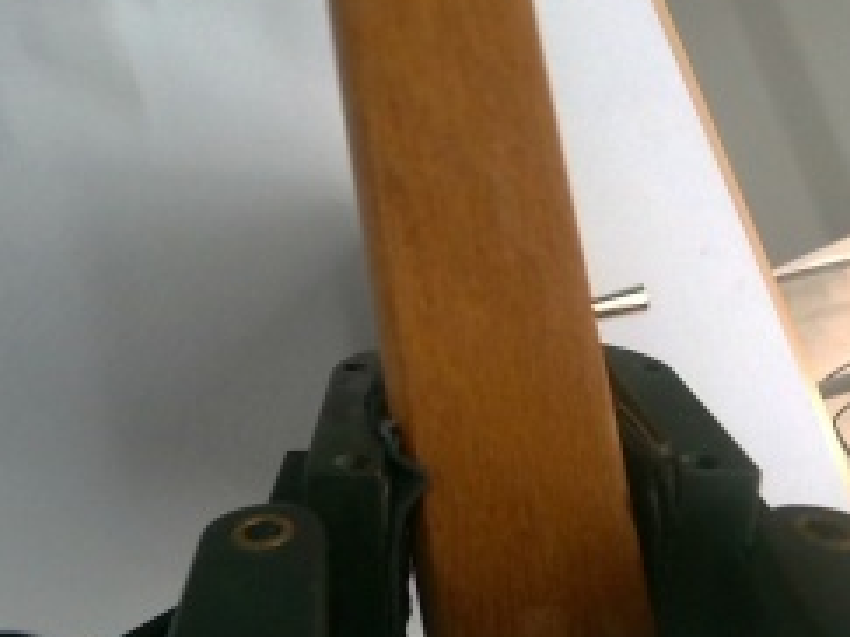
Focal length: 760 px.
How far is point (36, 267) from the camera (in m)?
0.179
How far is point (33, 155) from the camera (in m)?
0.187
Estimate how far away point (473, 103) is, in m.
0.088
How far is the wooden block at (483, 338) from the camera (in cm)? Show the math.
Actual span ≈ 2.4 cm
Edges: (384, 355), (594, 319)
Span in the image = √((594 - 384)² + (355 - 319)²) = 213 px
Distance from the camera = focal length · actual span / span in the image = 760 · 2.4 / 213 = 8.6 cm
